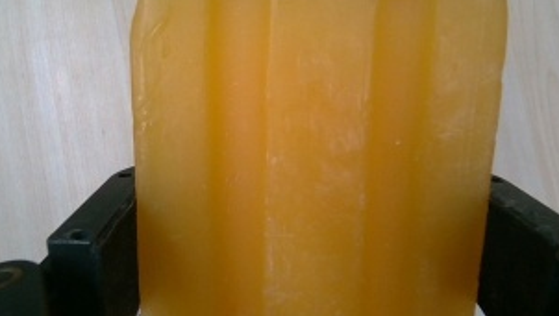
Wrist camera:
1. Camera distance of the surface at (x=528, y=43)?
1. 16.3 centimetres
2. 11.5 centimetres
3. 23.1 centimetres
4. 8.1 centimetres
3
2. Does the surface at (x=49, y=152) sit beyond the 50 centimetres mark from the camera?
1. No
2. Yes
1
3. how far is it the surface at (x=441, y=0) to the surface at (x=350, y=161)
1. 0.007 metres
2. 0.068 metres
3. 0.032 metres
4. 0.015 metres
3
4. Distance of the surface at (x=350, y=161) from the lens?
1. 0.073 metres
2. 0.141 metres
1
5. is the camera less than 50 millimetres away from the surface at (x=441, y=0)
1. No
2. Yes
1
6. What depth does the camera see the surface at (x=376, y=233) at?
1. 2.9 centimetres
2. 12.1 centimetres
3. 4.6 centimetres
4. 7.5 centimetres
4
